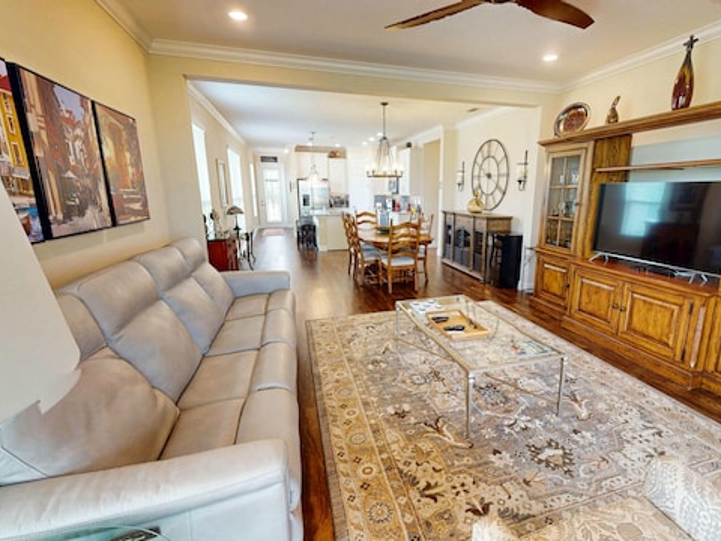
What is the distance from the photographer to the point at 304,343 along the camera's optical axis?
11.0 ft

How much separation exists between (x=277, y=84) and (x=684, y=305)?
3.90m

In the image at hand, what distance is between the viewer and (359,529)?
4.94 feet

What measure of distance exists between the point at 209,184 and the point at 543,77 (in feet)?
15.6

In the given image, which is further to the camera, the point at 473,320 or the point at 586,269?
the point at 586,269

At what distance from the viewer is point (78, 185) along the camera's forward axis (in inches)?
85.5

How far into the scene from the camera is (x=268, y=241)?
9.65m

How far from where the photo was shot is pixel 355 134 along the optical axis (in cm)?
853

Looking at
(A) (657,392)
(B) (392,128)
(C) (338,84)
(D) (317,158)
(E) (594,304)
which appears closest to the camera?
(A) (657,392)

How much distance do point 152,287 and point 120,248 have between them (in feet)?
2.35

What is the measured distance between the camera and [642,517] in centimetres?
101

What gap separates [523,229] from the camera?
4.92 metres

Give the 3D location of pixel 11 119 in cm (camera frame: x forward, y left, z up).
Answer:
(171, 143, 63)

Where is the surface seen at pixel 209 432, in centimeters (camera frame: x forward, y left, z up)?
(153, 58, -63)

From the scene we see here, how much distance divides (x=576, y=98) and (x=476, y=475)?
419 cm

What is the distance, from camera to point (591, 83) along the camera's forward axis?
12.3ft

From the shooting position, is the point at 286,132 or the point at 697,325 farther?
the point at 286,132

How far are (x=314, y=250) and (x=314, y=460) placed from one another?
648cm

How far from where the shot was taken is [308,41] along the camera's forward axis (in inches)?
126

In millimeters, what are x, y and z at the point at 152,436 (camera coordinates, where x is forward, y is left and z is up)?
(1466, 757, -615)

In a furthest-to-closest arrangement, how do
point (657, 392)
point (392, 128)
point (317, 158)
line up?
point (317, 158) > point (392, 128) > point (657, 392)

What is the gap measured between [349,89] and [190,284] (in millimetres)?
2435

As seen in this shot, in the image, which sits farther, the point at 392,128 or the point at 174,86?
the point at 392,128
